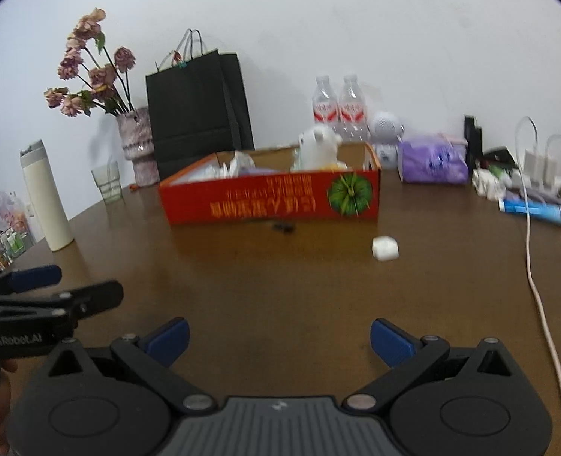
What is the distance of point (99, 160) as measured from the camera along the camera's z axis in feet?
3.02

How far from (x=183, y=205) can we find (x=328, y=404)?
396 mm

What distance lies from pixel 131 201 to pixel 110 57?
581mm

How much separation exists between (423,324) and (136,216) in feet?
1.75

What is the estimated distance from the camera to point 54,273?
0.625 ft

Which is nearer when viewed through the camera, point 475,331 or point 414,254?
point 475,331

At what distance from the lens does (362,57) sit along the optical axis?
1.862 feet

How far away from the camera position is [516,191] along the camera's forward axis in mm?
399

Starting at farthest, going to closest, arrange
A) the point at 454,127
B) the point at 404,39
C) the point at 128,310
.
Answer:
1. the point at 454,127
2. the point at 404,39
3. the point at 128,310

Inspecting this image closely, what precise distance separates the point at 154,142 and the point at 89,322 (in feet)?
1.93

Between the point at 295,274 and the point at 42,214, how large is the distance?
20.05 inches

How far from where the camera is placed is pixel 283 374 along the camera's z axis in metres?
0.17

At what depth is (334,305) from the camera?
223 mm

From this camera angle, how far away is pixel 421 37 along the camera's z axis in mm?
497

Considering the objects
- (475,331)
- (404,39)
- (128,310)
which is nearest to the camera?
(475,331)

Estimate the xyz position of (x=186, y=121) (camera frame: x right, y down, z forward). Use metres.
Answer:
(-0.236, -0.274, 0.642)

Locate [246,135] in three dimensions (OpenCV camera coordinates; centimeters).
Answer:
(-8.8, -24.6, 70.4)

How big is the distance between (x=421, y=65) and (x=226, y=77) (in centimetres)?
47.2

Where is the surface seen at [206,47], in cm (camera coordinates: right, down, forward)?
(-20.4, -51.3, 64.3)

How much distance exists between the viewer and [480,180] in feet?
1.33

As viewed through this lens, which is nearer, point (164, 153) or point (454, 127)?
point (454, 127)

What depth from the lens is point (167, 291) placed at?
0.887 feet
